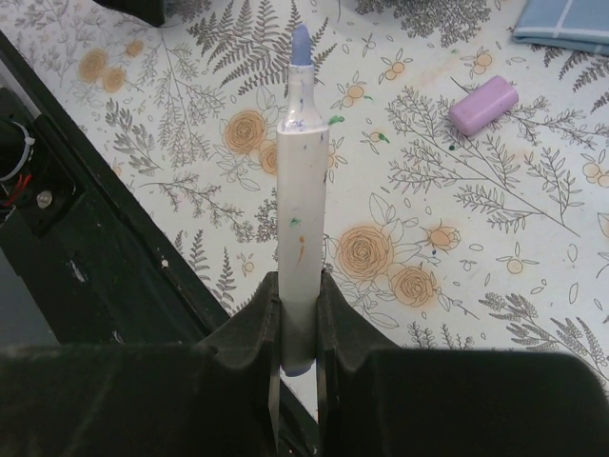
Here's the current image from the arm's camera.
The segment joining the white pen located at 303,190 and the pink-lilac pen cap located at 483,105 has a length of 0.202 m.
